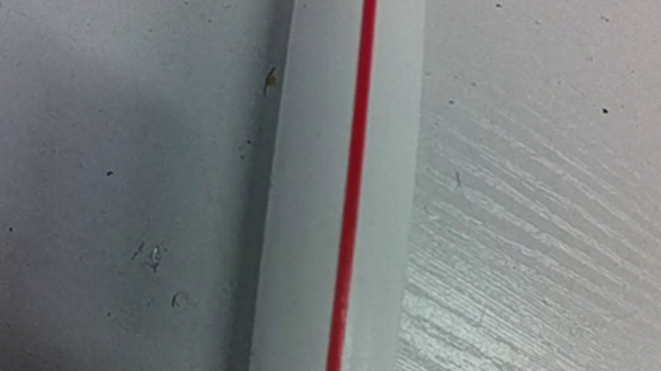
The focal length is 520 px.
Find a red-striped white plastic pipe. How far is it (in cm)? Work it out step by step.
Position in the image: (338, 224)
Edges: (268, 210), (407, 226)
Size in pixels = √((407 - 268)² + (226 - 210)²) = 140 px
True size ≈ 2.6 cm
Depth = focal length · true size / size in pixels = 520 · 2.6 / 140 = 9.7 cm
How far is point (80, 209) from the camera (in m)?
0.098
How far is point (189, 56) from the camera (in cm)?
10.2
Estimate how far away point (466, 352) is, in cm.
10.0
